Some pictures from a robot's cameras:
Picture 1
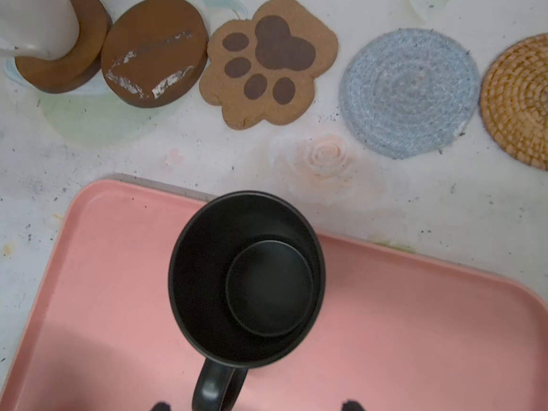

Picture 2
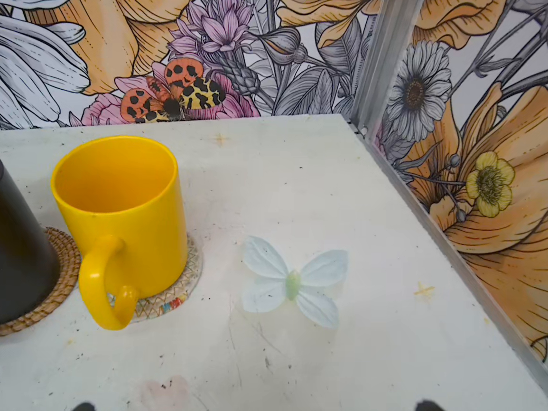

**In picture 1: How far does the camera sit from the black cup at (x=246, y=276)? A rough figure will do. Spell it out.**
twenty-five centimetres

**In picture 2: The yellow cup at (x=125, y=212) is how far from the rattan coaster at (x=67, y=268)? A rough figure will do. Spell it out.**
thirteen centimetres

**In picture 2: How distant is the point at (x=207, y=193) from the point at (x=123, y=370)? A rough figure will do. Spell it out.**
twenty centimetres

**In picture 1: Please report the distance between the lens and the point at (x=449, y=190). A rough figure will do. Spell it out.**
twenty-five centimetres

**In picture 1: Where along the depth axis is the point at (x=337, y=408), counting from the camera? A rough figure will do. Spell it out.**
twenty-two centimetres

